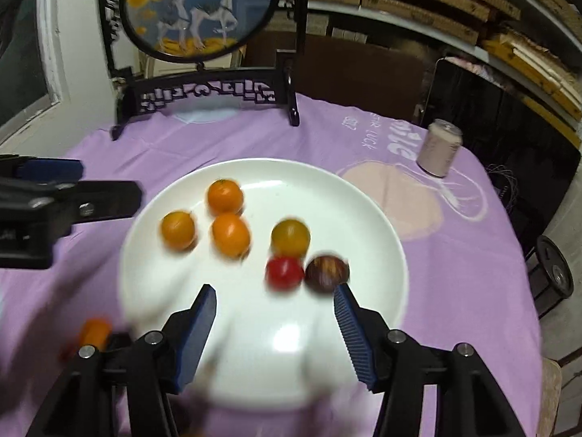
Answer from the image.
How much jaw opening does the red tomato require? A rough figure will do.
31 mm

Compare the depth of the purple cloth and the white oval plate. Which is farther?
the purple cloth

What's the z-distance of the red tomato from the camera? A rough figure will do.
195 mm

